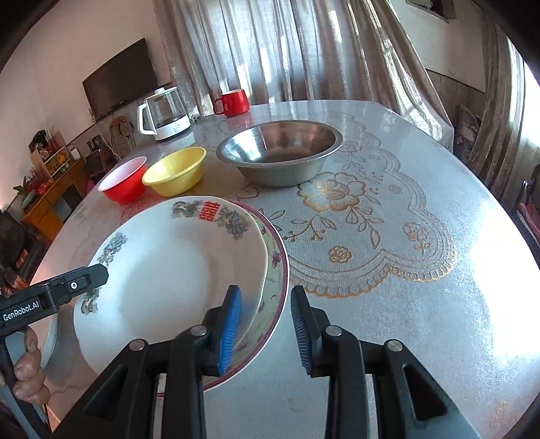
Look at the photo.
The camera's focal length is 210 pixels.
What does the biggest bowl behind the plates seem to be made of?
It seems to be made of shiny metal, like stainless steel.
Guess how far the steel bowl at column 280, row 152 is from the lens. I need it in centimeters. Leave out the unit.
30.7
Measure the spot at pixel column 244, row 79 to the purple-rimmed plate at column 275, row 270, straight line. I need it in centimeters. Leave out the unit.
177.3
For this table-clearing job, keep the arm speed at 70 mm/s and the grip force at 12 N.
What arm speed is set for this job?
70 mm/s
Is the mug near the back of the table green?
No, it's red.
depth from camera for the red bowl at column 123, row 180
I need it in centimeters. Leave out the unit.
28.2
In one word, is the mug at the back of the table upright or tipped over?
Upright
From the camera, how far is the purple-rimmed plate at column 275, row 270 in centimeters? Leave out the unit.
13.8
